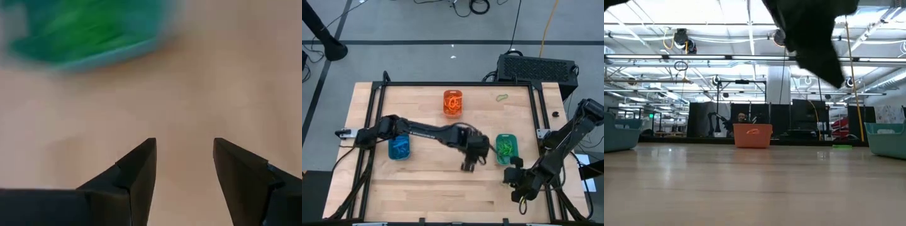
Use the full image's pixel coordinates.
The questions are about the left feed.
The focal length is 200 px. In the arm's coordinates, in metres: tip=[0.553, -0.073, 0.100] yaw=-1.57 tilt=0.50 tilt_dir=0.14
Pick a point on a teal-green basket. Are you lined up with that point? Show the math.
Teal-green basket: at (84, 28)
Going straight down, the gripper lands at: (185, 147)
Error right in the picture ≈ -0.102 m
Error up in the picture ≈ 0.121 m
Picture right, in the arm's axes = (cos(yaw), sin(yaw)) = (cos(-1.57), sin(-1.57)) = (0.001, -1.000)
Picture up, in the arm's axes = (-sin(yaw), cos(yaw)) = (1.000, 0.001)
Move = error right × picture right + error up × picture up = -0.102 × (0.001, -1.000) + 0.121 × (1.000, 0.001) = (0.121, 0.102) m
Goal = tip + move = (0.553, -0.073) + (0.121, 0.102) = (0.674, 0.029) m
Length of the move = √(0.121² + 0.102²) = 0.158 m
Lined up (within 0.02 m)? 0.158 ≥ 0.02, so no
